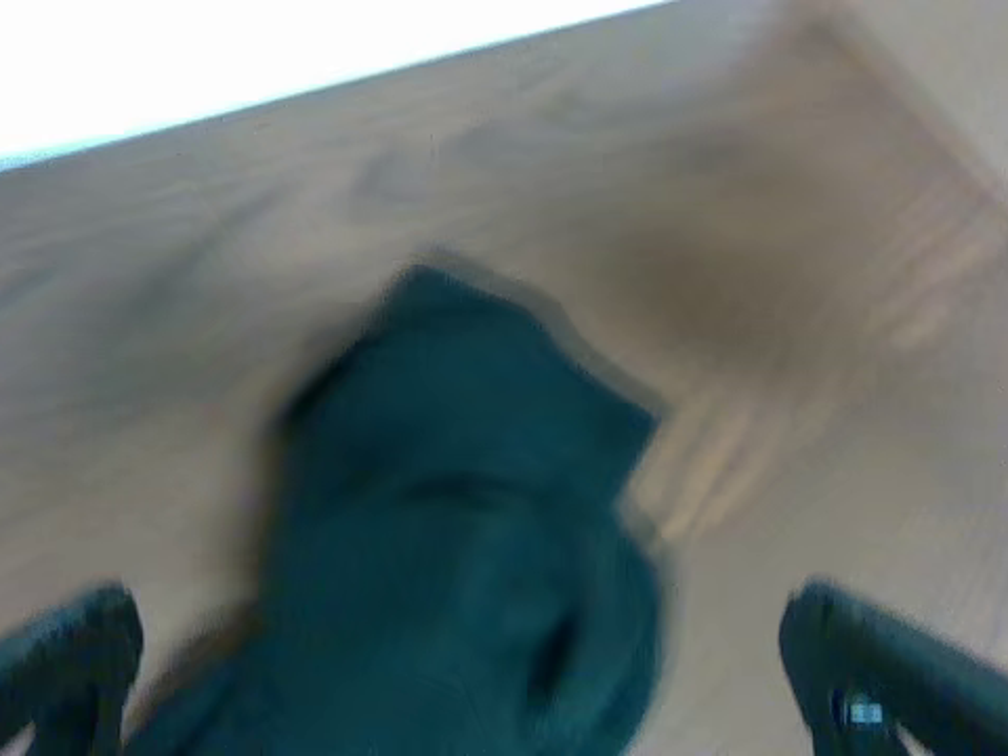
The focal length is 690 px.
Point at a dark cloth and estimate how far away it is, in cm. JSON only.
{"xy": [456, 637], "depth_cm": 26.6}
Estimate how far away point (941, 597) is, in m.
0.40
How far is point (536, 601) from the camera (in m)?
0.28
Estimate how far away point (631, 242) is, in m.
0.45
